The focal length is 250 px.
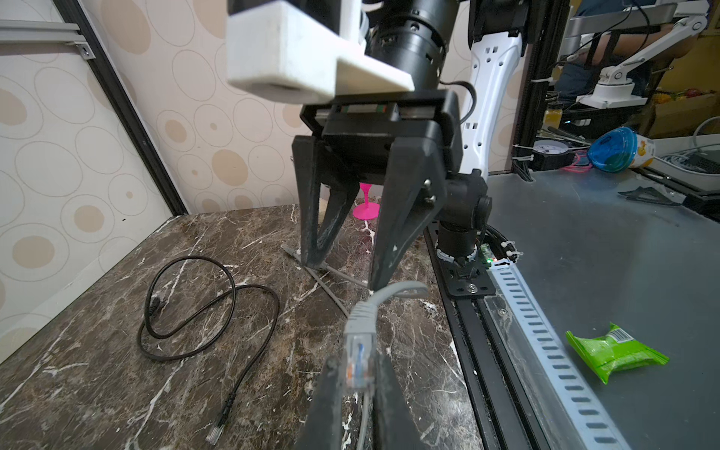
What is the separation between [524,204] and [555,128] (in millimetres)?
369

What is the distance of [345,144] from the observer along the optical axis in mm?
158

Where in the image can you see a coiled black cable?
(210, 308)

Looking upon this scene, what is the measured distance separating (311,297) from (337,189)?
0.910 ft

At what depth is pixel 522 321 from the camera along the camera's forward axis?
0.34 meters

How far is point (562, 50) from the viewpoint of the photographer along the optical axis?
1.793 feet

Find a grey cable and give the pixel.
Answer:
[393,290]

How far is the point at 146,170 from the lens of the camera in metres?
0.72

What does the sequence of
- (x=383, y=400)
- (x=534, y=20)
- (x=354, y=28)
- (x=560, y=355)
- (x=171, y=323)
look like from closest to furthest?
1. (x=383, y=400)
2. (x=354, y=28)
3. (x=560, y=355)
4. (x=534, y=20)
5. (x=171, y=323)

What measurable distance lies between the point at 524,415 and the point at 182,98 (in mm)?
886

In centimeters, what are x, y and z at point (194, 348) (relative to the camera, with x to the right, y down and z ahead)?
(-24.2, 17.3, 37.7)

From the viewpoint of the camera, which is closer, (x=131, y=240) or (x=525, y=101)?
(x=525, y=101)

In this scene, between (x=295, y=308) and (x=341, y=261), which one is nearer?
(x=295, y=308)

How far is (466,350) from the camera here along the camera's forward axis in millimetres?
329

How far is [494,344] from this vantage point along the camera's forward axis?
1.065 ft

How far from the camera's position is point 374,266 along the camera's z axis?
0.453 ft

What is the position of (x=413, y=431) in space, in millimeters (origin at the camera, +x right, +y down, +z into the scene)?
(14, 47, 61)

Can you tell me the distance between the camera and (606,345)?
0.28 meters

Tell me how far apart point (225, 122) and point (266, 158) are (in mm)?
133
